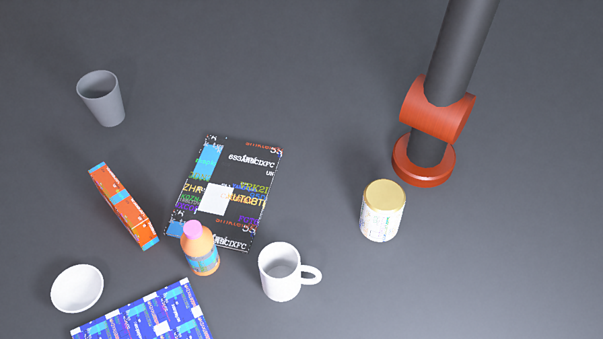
Let me know whether the mug near (281,267) is farther from the camera than 70 centimeters.
yes
Estimate the camera's range to the bottle near (199,248). Report lengths in cm. Just the number.
91.5
I want to know how far the bowl near (77,288) is from the camera. Report lengths in cm. Just the number.
97.6
